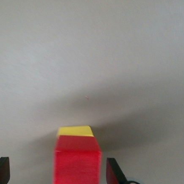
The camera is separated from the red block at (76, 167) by 16.8 cm.
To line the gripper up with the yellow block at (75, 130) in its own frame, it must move 0.8 cm up.
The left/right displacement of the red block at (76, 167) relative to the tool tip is 1.9 cm to the right.
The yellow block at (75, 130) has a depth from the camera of 24.6 cm.
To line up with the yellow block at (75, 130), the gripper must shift right.
